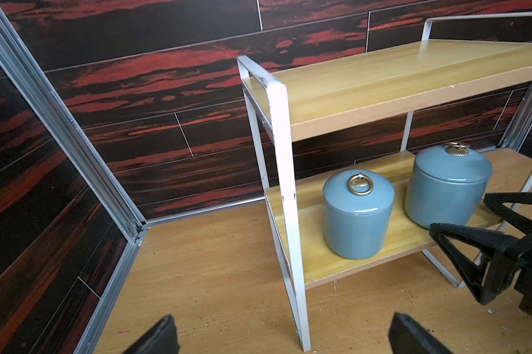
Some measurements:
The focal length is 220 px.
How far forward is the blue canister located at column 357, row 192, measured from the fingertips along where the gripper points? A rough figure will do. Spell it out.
fourteen centimetres

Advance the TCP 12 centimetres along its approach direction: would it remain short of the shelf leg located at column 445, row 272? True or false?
true

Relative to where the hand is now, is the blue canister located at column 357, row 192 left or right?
right

